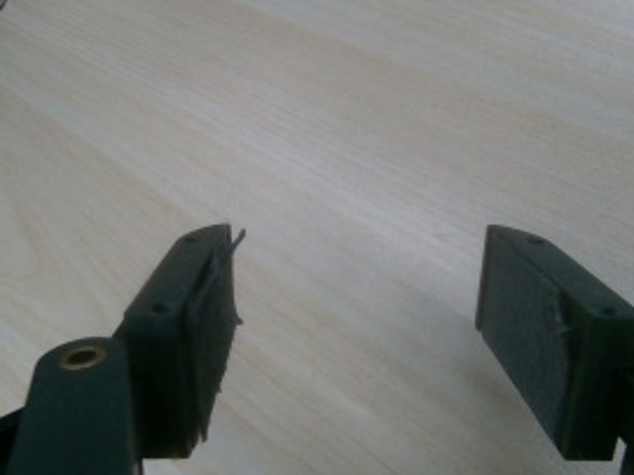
Which one's nearer, the surface at [317, 45] or the surface at [410, 216]?
1. the surface at [317, 45]
2. the surface at [410, 216]

2

Is the surface at [256, 160] more remote from the camera than the surface at [616, 415]?
1. Yes
2. No

1

how far is the surface at [410, 216] from the surface at [616, 415] in real life
1. 4.7cm
2. 14.7cm
3. 8.3cm
4. 26.3cm

3

Of the surface at [230, 408] and the surface at [319, 169], which one is farther from the camera?
1. the surface at [230, 408]
2. the surface at [319, 169]

2

I want to know how far the surface at [377, 431] is from the camera.
1. 6.2cm
2. 12.7cm

2

How far is the surface at [319, 169] from the surface at [317, 45]?
1. 9.6cm
2. 17.6cm
3. 5.2cm
4. 32.2cm

3

